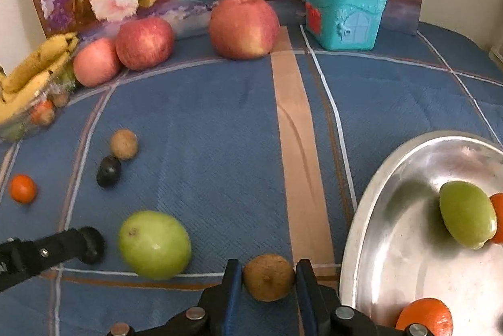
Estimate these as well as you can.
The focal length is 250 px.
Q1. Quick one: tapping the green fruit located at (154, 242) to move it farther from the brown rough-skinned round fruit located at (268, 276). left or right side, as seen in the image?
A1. right

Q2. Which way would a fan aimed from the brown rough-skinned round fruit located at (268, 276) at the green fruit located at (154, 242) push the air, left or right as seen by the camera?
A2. left

